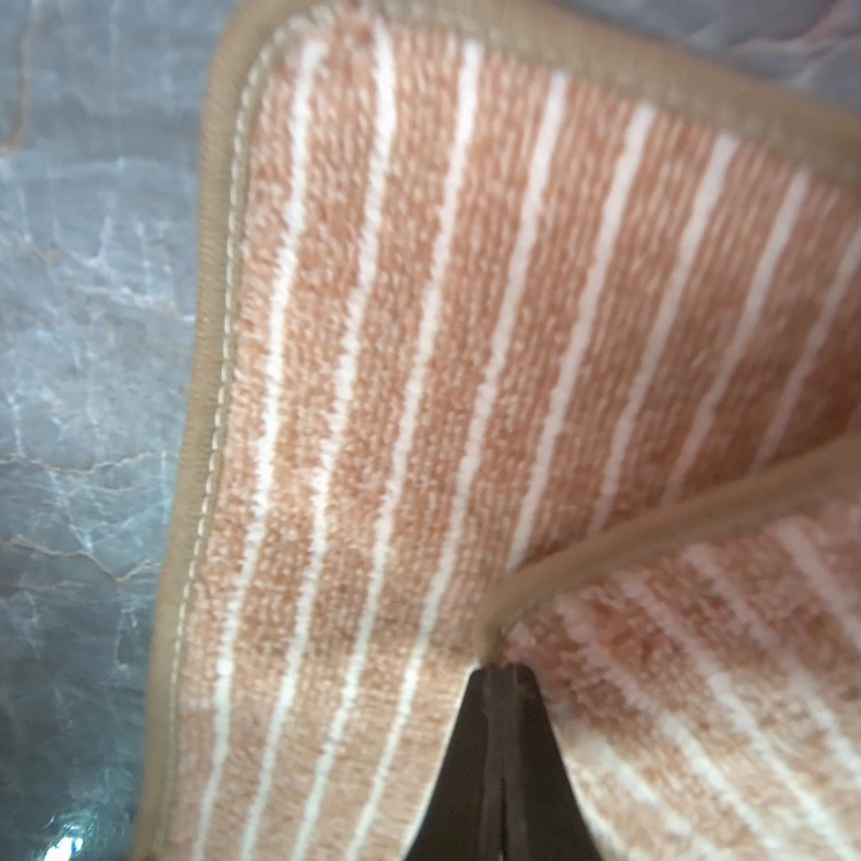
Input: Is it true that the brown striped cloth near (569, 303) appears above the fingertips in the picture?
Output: yes
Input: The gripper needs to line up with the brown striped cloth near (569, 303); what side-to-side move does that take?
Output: 0.5 inches right
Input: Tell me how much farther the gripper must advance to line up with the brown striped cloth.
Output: 0.9 inches
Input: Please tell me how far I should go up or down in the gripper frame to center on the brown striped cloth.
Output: 2.7 inches up
